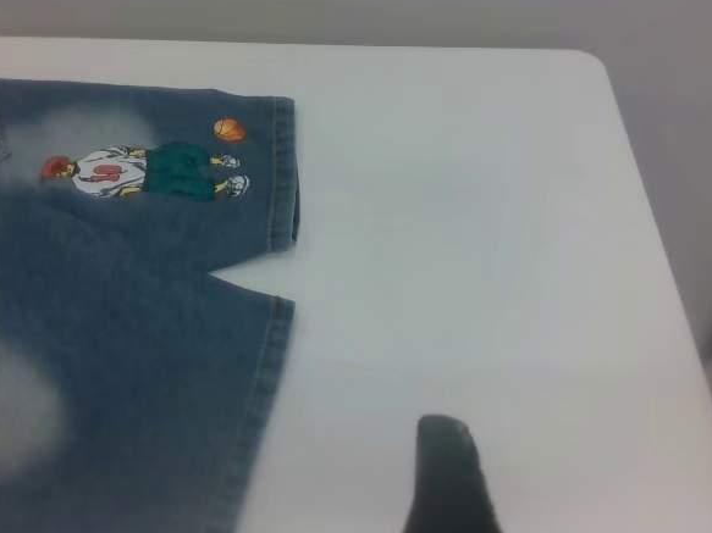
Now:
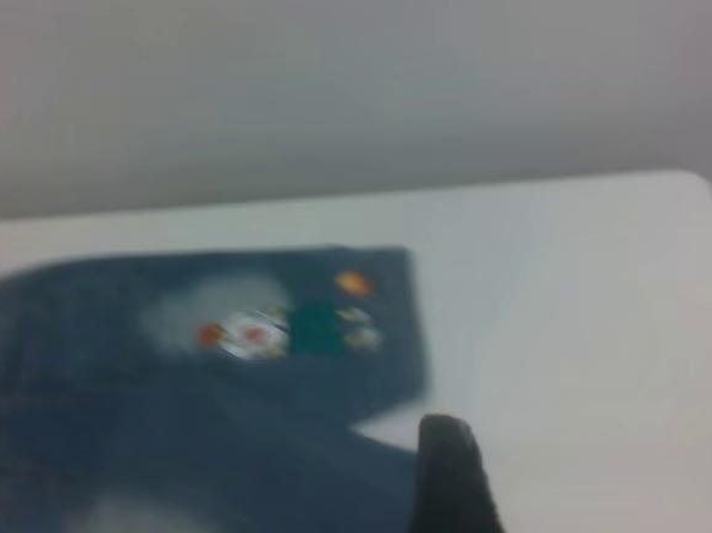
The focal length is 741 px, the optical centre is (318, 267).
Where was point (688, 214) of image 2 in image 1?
[575, 92]
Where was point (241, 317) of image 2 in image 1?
[96, 153]
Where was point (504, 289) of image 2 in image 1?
[385, 150]
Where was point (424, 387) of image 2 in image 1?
[290, 239]
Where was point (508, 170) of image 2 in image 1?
[404, 36]
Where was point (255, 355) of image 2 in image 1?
[105, 193]
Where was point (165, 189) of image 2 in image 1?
[22, 13]
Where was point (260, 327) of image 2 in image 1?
[116, 165]
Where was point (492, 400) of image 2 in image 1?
[359, 256]
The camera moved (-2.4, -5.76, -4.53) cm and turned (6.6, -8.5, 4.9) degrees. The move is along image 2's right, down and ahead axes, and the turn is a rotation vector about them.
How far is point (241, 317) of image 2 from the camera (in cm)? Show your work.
Same point in image 1: (96, 153)
Lens distortion: small
With the camera's turn undone = (96, 153) rotated by (-6.6, 8.5, -4.9) degrees = (208, 255)
Shift in y = 255 - 317 = -62 px
Pixels from centre = 255 - 267 = -12 px
Depth = (focal length · move down - pixels from centre · move ahead) / shift = (741 · (-5.76) - (-12) · (-4.53)) / (-62) = (-4268.16 - 54.36) / (-62) = -4322.52 / (-62) = 69.7 cm
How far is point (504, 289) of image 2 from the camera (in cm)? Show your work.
Same point in image 1: (385, 150)
Lens distortion: small
With the camera's turn undone = (385, 150) rotated by (-6.6, 8.5, -4.9) degrees = (490, 225)
Shift in y = 225 - 289 = -64 px
Pixels from centre = 225 - 267 = -42 px
Depth = (focal length · move down - pixels from centre · move ahead) / shift = (741 · (-5.76) - (-42) · (-4.53)) / (-64) = (-4268.16 - 190.26) / (-64) = -4458.42 / (-64) = 69.7 cm
